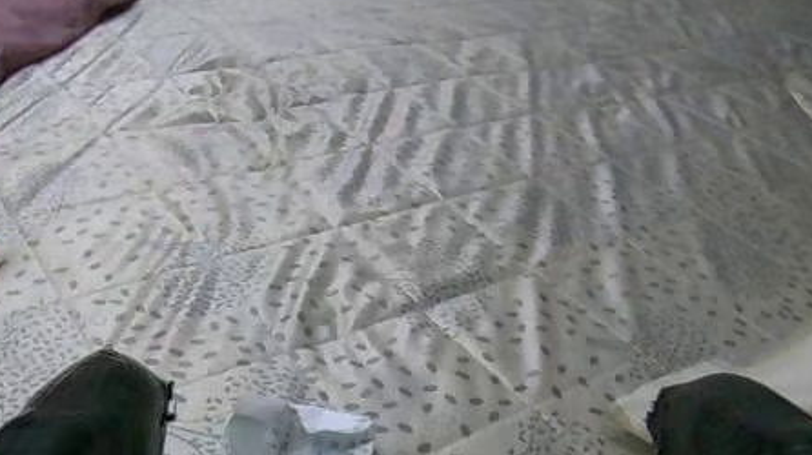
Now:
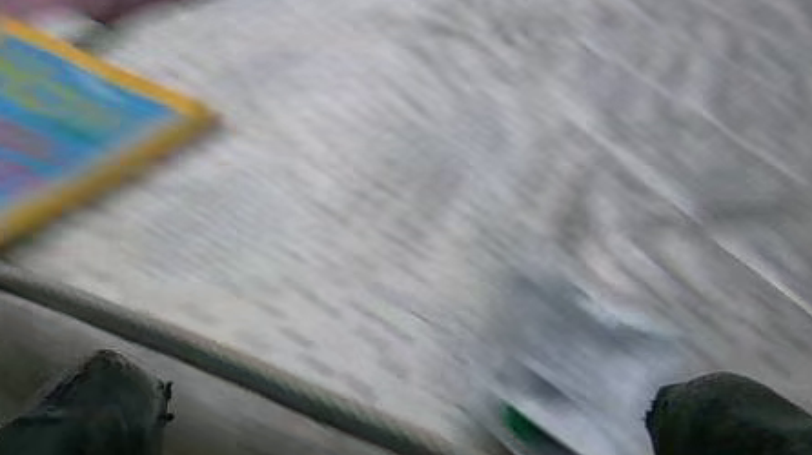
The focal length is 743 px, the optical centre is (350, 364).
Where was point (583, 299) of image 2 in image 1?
[298, 419]
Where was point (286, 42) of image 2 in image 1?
[55, 155]
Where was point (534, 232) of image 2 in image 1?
[279, 334]
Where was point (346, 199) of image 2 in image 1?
[115, 326]
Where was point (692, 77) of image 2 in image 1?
[422, 145]
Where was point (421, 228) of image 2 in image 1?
[182, 347]
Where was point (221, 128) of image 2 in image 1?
out of view
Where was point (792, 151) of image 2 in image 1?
[497, 214]
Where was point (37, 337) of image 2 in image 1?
out of view
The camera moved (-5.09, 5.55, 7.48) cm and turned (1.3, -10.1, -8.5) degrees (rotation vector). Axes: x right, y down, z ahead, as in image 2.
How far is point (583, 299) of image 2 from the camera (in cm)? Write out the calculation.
In image 1: (298, 419)
Lens distortion: small
With the camera's turn undone = (298, 419) rotated by (-1.3, 10.1, 8.5) degrees = (420, 438)
Parallax in x = 420 - 583 = -163 px
Pixels from centre = 420 - 350 = 70 px
Depth = (focal length · move right - pixels from centre · move ahead) / parallax = (743 · (-5.09) - 70 · 7.48) / (-163) = (-3781.87 - 523.6) / (-163) = -4305.47 / (-163) = 26.4 cm
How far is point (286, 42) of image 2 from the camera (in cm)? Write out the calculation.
In image 1: (55, 155)
Lens distortion: small
With the camera's turn undone = (55, 155) rotated by (-1.3, 10.1, 8.5) degrees = (229, 153)
Parallax in y = 153 - 42 = 111 px
Pixels from centre = 153 - 364 = -211 px
Depth = (focal length · move down - pixels from centre · move ahead) / parallax = (743 · 5.55 - (-211) · 7.48) / 111 = (4123.65 - (-1578.28)) / 111 = 5701.93 / 111 = 51.4 cm
